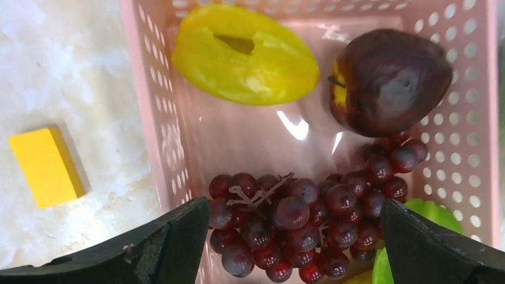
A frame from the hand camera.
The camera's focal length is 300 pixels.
(1) If the dark purple-brown fruit at column 391, row 73 were pushed directly toward the centre of the photo, which way would it move in the image, right or left?
Solution: left
(2) If this image were displayed normally, would the dark purple-brown fruit at column 391, row 73 show up on the right or left half?
Solution: right
